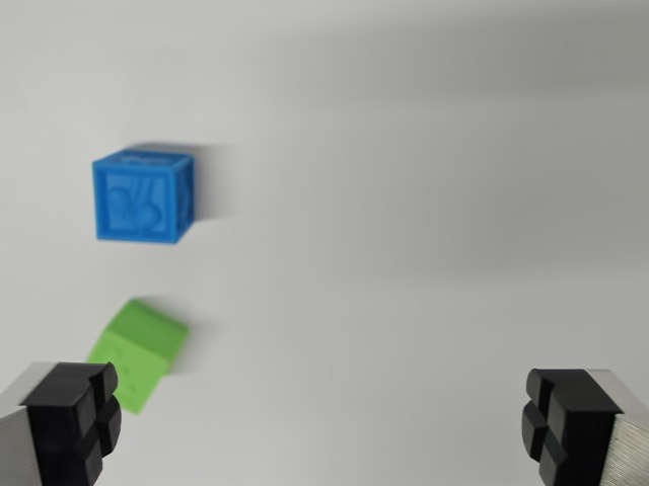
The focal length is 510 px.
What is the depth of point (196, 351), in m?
0.441
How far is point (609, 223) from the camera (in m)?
0.410
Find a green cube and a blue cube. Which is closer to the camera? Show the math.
Green cube: pixel (140, 341), depth ≈ 38.5 cm
Blue cube: pixel (143, 187), depth ≈ 34.6 cm
Depths: 34.6 < 38.5
Closer: blue cube
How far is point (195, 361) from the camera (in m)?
0.444
